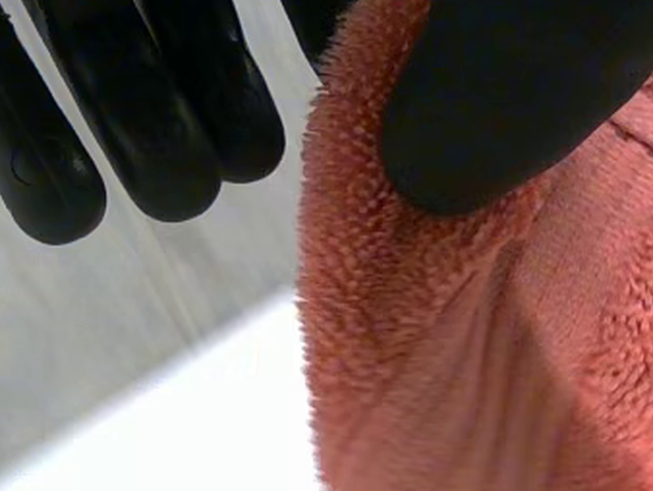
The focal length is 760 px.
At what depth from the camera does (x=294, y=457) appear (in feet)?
1.622

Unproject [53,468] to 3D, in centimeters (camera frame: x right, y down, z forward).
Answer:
(-23.0, 18.8, 62.3)

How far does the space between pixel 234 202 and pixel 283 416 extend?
0.263m

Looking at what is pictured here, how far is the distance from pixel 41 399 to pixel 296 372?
0.241 metres

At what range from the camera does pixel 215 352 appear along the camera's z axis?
709 millimetres

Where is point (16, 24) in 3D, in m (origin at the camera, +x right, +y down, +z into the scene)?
(-0.264, -0.189, 0.620)

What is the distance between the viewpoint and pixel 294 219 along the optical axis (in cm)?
78.1

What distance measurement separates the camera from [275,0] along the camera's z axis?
29.21 inches

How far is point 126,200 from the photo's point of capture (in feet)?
2.251

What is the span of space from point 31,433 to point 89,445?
0.221 feet

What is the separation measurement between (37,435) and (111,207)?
215 mm

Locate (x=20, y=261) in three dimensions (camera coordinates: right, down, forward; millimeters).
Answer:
(-268, 14, 642)

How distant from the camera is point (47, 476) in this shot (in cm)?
61.1

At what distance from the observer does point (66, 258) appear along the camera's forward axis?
0.662 m

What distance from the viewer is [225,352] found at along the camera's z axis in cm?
69.8

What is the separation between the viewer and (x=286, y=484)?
47.1cm

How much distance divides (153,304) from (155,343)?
0.122ft
